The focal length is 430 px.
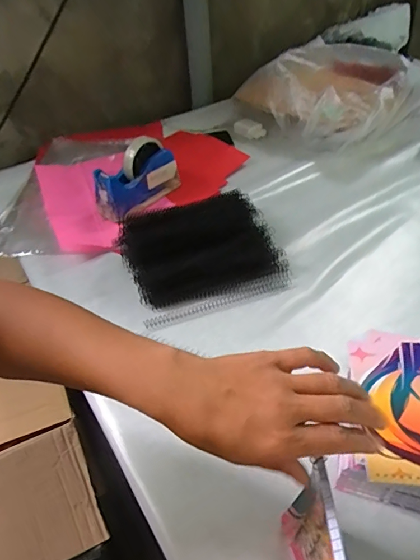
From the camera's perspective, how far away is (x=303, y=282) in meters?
0.645

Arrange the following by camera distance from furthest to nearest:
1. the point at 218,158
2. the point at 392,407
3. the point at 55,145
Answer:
the point at 55,145 → the point at 218,158 → the point at 392,407

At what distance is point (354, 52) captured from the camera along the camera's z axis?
0.946 meters

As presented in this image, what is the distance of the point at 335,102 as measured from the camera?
0.890 m

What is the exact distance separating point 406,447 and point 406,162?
652mm

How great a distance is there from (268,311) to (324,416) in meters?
0.324

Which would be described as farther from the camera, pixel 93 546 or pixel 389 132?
pixel 389 132

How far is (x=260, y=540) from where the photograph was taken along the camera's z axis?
404mm

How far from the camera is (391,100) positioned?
837 millimetres

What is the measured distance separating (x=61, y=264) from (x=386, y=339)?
0.503m

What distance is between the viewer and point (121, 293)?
62.5cm

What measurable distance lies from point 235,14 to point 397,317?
84.6 centimetres

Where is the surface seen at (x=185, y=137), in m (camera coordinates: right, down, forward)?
(-0.053, -0.308, 0.932)

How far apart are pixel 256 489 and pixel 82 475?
0.982ft

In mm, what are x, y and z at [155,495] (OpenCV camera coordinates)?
(-57, 225, 451)

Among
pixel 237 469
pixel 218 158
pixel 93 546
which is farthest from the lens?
pixel 218 158

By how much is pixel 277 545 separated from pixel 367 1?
4.760 ft

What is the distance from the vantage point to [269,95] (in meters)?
0.952

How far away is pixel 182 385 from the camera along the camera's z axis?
0.938ft

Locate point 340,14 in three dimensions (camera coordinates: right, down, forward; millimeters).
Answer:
(384, -783, 1271)

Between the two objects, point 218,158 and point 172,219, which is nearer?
point 172,219

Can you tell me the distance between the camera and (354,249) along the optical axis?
27.98 inches

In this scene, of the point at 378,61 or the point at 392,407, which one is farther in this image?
the point at 378,61
